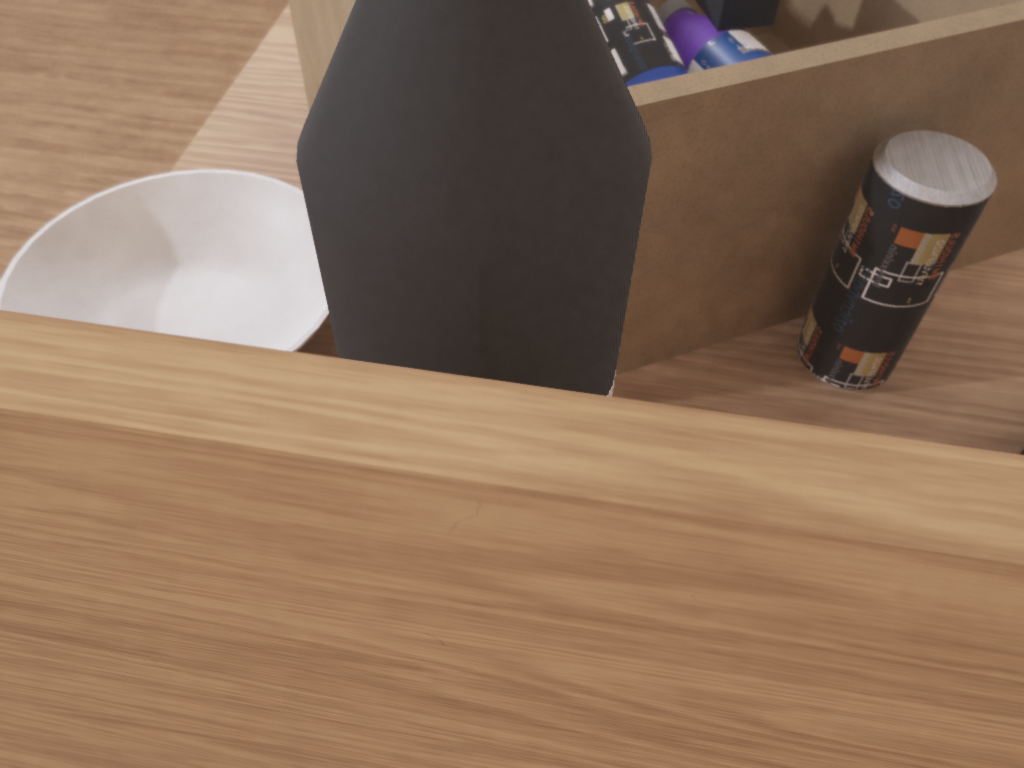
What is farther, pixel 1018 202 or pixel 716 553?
pixel 1018 202

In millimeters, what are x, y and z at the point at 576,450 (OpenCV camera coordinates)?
(10, 10, 132)

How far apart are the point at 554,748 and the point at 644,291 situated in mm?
253

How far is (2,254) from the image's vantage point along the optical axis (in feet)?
5.168

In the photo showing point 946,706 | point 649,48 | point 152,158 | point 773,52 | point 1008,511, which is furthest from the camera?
point 152,158

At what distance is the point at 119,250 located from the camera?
0.503 meters

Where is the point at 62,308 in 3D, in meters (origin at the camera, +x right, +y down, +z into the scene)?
(-0.250, -0.042, 0.471)

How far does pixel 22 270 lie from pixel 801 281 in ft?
1.405

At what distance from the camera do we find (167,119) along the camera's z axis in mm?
1860

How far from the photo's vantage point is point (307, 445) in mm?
132

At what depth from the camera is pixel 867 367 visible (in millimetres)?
443

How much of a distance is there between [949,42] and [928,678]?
0.326 m

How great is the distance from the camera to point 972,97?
410 millimetres

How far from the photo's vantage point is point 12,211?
1.654m

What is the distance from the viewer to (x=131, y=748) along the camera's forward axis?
0.302 metres

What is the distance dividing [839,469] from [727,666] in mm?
54

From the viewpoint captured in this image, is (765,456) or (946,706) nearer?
(765,456)
